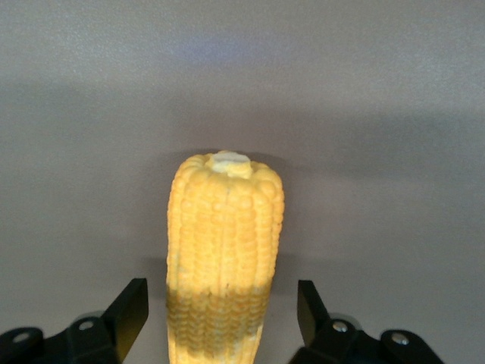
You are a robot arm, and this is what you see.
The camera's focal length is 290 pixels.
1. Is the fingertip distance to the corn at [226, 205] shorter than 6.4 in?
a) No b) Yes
b
